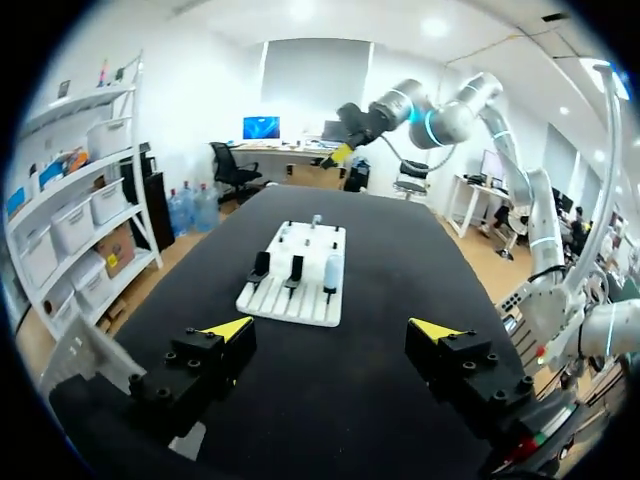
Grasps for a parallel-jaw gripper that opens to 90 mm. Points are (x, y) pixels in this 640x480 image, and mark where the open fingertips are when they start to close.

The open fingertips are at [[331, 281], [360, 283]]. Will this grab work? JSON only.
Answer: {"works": false, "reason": "finger_hits_object"}

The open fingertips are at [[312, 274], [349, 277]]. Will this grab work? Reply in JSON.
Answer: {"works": true}

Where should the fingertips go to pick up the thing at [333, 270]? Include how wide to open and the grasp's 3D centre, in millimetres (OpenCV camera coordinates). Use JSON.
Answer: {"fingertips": [[317, 277], [345, 279]], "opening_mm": 44, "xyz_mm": [2, 53, 321]}

